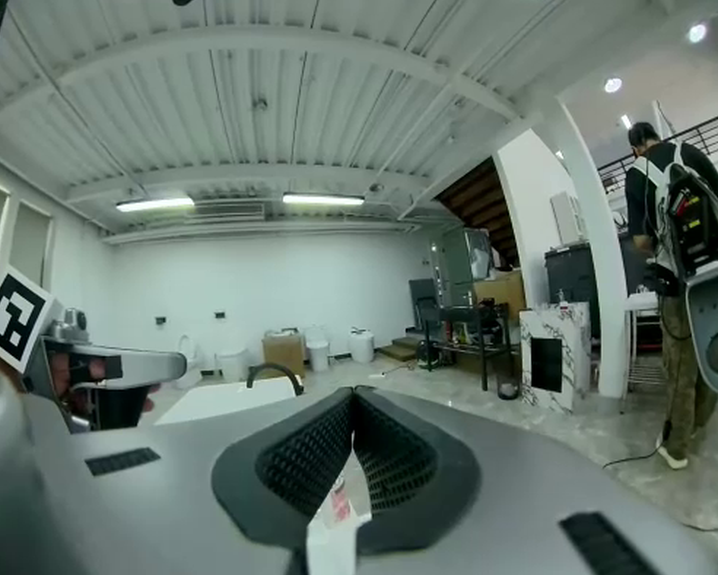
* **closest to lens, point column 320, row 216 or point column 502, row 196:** Point column 502, row 196.
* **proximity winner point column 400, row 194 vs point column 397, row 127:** Point column 397, row 127.
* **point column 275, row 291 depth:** 376 cm.
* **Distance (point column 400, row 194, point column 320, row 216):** 156 cm.
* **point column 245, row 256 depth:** 363 cm.
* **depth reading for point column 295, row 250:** 395 cm.
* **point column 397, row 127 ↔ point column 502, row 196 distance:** 201 cm.
